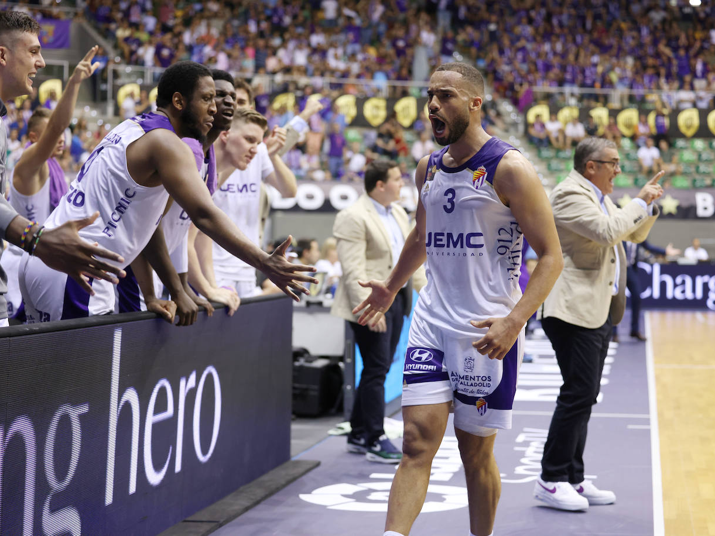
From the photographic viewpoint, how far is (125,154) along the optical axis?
3.37m

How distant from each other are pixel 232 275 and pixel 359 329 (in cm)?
93

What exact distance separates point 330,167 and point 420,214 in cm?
1695

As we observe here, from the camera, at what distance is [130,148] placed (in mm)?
3350

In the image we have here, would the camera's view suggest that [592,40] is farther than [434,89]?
Yes

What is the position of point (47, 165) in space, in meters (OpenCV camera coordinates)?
(-1.79, -0.59, 5.02)

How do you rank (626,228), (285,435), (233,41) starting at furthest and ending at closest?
(233,41) > (285,435) > (626,228)

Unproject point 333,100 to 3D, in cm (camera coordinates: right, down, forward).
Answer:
(-58, -404, 2091)

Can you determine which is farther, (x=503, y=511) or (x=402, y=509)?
(x=503, y=511)

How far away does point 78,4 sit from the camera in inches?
1000

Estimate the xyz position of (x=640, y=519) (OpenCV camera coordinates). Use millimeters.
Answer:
(1458, 1297, 4448)

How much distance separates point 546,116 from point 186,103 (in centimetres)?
1923

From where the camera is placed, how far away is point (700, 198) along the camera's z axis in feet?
67.5

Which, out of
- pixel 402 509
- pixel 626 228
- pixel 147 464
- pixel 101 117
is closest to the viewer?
pixel 402 509

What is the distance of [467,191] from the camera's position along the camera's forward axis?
319cm

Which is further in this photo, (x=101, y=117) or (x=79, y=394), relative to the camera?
(x=101, y=117)

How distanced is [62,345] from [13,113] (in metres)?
17.1

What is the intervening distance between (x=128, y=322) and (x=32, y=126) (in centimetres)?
222

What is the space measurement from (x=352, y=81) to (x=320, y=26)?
263 inches

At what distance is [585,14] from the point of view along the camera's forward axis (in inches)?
1103

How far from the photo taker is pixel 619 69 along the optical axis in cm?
2560

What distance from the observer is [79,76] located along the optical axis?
4.26 m

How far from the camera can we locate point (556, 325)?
4.62 m
